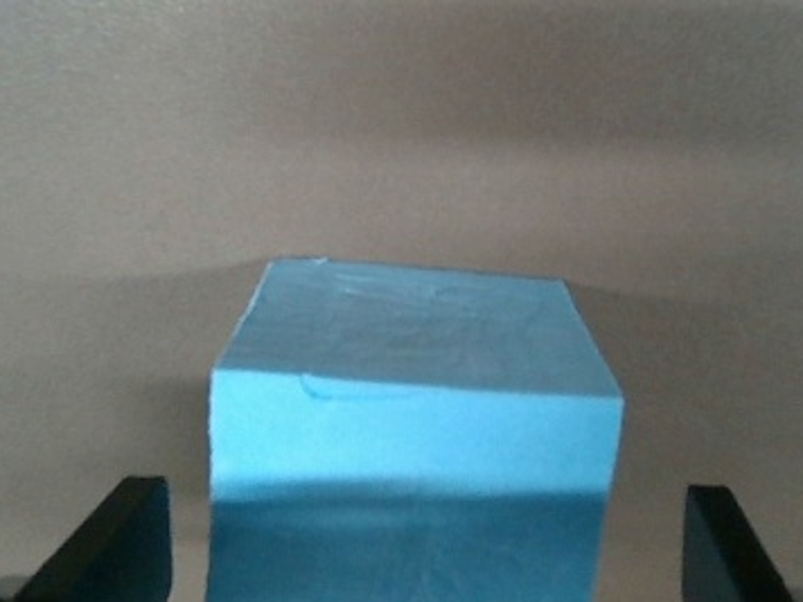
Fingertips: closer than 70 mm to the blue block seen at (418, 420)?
yes
